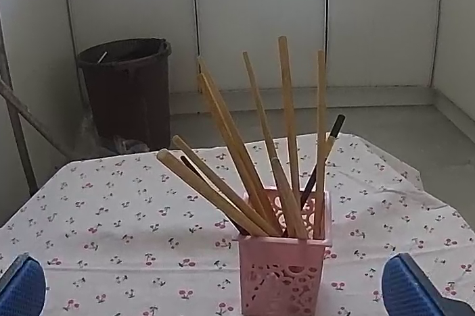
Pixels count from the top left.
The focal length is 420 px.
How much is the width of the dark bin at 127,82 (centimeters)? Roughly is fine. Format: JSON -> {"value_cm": 22}
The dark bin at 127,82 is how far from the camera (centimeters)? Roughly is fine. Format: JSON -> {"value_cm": 103}
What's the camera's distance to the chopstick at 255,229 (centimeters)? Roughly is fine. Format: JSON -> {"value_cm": 31}
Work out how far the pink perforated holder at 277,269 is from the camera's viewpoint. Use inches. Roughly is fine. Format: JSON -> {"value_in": 13}
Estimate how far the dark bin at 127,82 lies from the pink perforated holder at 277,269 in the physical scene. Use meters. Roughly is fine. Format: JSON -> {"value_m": 0.79}
